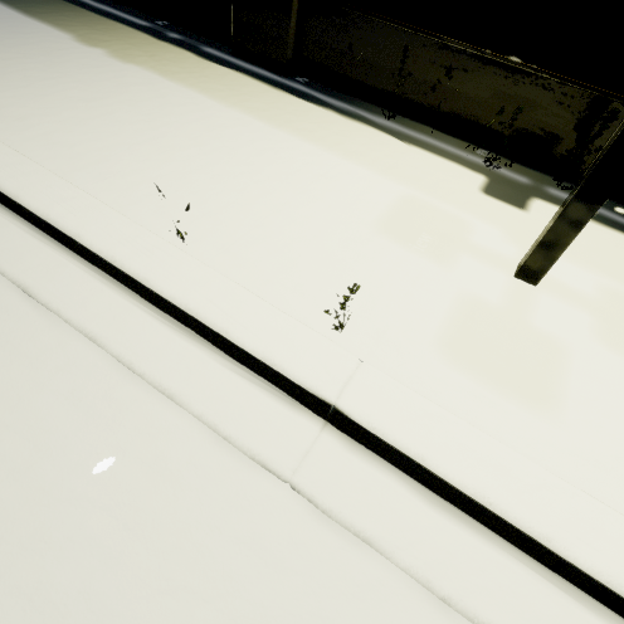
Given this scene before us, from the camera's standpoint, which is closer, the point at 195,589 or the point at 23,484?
the point at 195,589

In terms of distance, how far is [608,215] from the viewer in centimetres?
409

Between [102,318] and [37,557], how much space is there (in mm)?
1259

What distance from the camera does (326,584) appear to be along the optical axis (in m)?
1.97

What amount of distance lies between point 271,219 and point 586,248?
114 inches

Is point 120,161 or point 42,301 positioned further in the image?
point 120,161

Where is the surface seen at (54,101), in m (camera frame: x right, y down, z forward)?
(-2.53, -2.08, 3.80)

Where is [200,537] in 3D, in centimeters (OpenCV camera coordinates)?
(-52, 105, 200)

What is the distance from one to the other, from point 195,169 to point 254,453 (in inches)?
97.1

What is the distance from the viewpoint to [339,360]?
2.40 metres

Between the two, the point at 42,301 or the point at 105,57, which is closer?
the point at 42,301

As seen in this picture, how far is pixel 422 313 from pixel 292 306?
2.95 feet

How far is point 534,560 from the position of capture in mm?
2109

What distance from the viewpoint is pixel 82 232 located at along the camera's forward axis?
2711 millimetres

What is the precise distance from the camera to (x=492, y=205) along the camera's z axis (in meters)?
3.86

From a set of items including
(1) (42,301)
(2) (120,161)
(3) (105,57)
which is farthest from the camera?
(3) (105,57)

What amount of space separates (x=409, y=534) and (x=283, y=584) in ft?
2.11

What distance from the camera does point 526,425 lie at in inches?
92.9

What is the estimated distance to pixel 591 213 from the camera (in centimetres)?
264

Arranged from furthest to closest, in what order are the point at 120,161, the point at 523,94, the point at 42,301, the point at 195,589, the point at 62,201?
the point at 523,94, the point at 120,161, the point at 62,201, the point at 42,301, the point at 195,589

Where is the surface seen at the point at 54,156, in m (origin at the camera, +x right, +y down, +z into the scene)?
(-2.13, -1.30, 3.24)

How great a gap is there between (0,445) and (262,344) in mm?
1400

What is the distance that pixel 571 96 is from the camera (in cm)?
393
